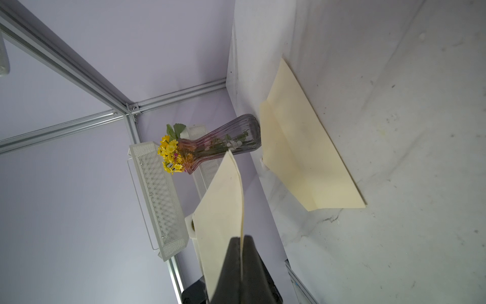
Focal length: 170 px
What's the distance between the gripper's fingertips and the cream envelope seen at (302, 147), in cm?
Answer: 22.9 centimeters.
